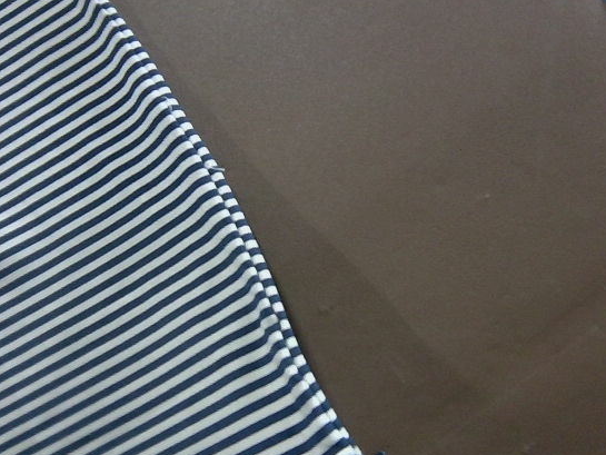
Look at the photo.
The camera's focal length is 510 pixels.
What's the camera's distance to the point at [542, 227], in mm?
Roughly 193mm.

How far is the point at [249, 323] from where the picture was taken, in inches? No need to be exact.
Roughly 7in.

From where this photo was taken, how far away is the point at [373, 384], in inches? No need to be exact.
Roughly 8in.

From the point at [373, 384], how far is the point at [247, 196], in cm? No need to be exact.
Roughly 9cm.

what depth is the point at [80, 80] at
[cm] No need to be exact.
Roughly 22cm.

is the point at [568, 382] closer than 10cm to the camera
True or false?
False.

